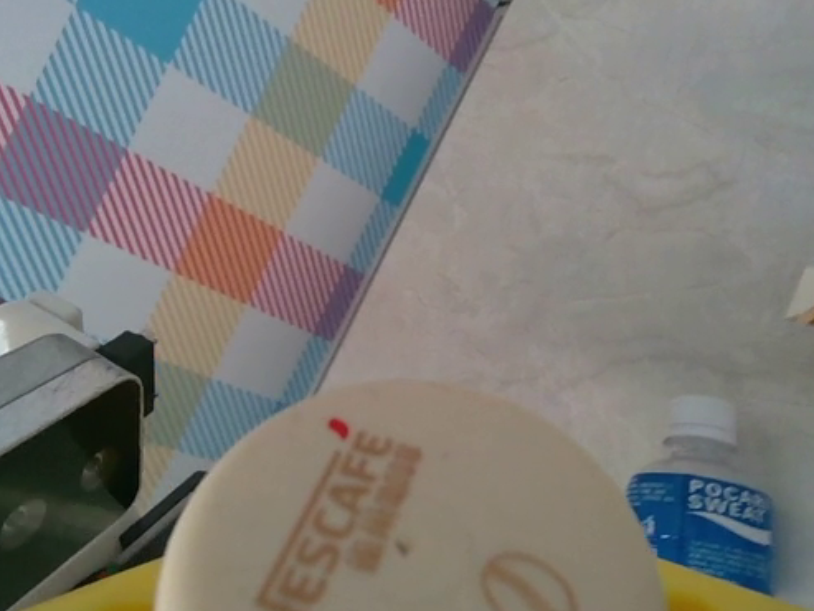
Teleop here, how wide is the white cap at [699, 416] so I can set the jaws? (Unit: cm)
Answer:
1.9 centimetres
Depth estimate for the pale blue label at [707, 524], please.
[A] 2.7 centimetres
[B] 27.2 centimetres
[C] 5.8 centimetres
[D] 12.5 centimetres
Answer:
[B]
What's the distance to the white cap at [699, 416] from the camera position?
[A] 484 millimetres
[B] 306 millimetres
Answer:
[B]
